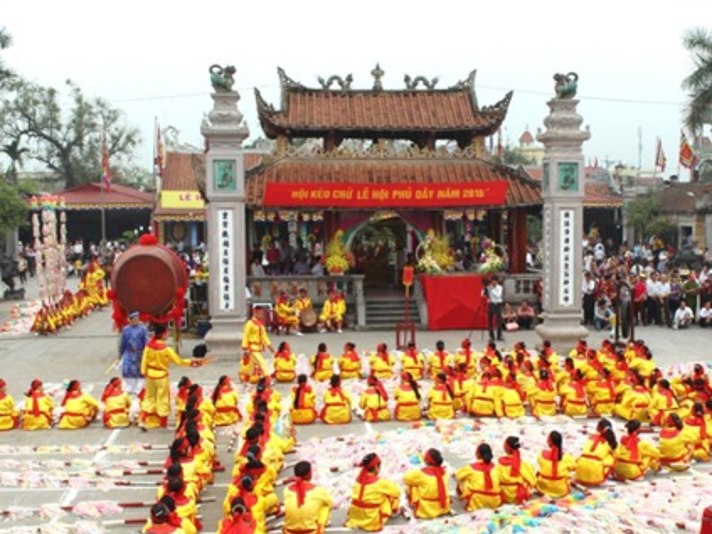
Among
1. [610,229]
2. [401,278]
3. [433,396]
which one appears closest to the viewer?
[433,396]

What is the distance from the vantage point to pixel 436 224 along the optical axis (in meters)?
29.1

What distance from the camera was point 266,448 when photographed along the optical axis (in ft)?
38.3

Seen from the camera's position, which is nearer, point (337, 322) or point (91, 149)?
point (337, 322)

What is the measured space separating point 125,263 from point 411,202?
1019 centimetres

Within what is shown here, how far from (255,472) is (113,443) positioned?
476 centimetres

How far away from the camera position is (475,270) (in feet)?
92.2

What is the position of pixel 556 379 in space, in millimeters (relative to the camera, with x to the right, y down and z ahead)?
(3196, 1798, 16316)

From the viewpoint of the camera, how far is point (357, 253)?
32.3 m

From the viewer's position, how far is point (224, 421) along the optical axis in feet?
49.1

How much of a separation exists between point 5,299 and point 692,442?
3012cm

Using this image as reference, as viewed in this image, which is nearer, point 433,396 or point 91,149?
point 433,396

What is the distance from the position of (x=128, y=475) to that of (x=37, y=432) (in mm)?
3330

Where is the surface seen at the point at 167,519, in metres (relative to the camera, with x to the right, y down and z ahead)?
(-1.60, 2.15, 8.79)

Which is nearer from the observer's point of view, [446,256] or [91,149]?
[446,256]

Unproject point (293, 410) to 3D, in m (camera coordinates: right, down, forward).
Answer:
(-0.93, 2.15, 15.50)

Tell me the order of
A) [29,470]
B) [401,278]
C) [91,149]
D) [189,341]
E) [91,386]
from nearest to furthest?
[29,470] < [91,386] < [189,341] < [401,278] < [91,149]

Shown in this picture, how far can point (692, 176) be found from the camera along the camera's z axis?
180 feet

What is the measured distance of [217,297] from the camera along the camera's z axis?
21.5m

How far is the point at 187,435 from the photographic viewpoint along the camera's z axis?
11.3 meters

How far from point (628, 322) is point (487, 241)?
562cm

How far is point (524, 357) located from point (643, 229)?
1390 inches

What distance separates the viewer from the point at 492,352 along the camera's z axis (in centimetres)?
1730
